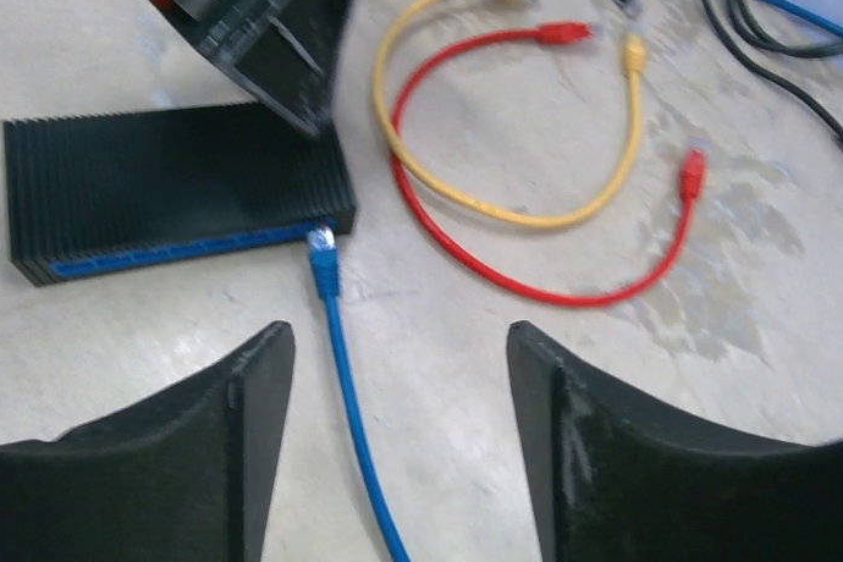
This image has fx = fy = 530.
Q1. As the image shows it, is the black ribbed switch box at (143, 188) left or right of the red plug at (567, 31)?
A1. Left.

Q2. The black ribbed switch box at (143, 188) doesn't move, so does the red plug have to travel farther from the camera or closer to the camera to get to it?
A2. Closer.

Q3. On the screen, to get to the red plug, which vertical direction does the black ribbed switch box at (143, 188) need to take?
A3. Up.

